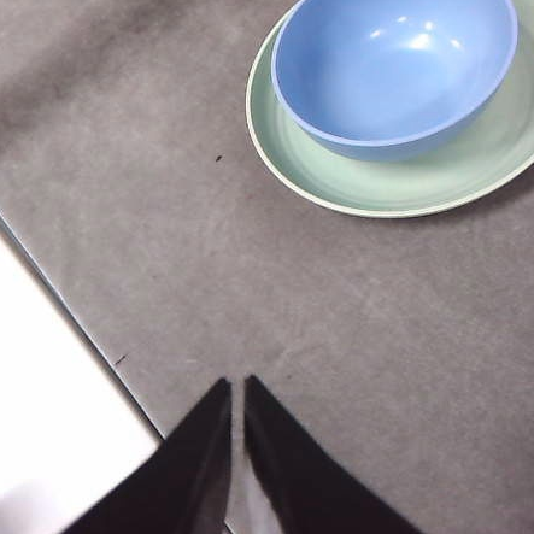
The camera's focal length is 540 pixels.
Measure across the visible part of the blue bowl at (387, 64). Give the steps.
True size ≈ 13.0 cm
Edge pixels: (273, 69), (508, 69)
Size in the image = 508 - 273 = 235 px
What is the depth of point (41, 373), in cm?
37.1
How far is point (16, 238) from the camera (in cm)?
43.3
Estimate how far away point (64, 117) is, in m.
0.456
